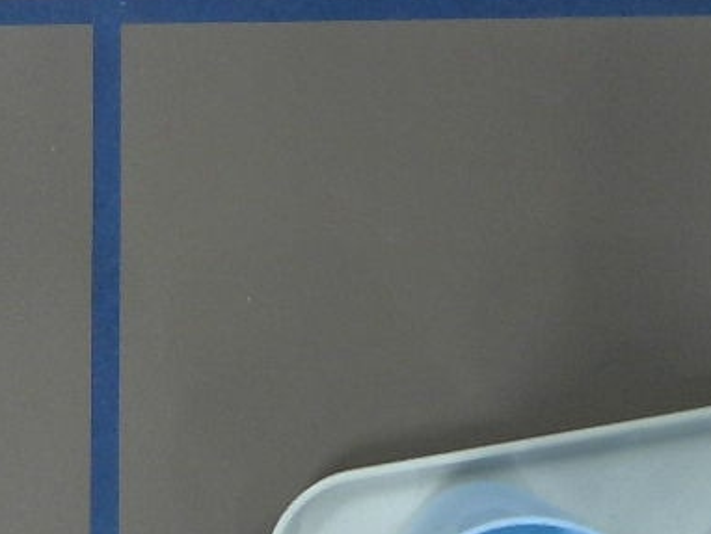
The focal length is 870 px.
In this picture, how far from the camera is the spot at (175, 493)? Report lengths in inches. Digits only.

10.8

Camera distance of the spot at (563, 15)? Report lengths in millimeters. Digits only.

283

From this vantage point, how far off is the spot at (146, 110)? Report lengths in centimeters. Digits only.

27.2

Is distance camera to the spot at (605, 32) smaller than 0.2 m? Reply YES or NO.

NO

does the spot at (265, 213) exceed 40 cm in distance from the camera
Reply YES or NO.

NO

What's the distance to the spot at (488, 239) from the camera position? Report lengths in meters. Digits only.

0.278

